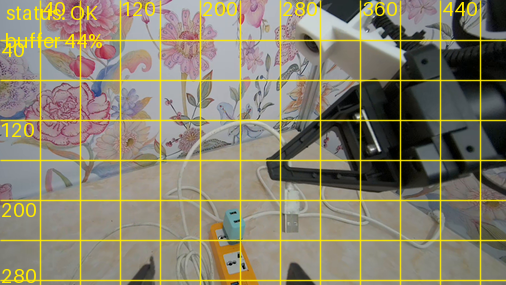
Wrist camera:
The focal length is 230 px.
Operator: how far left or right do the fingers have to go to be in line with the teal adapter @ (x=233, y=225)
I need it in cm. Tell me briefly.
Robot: 1.9 cm to the right, approximately.
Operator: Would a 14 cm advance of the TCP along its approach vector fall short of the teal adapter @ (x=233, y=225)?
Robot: Yes
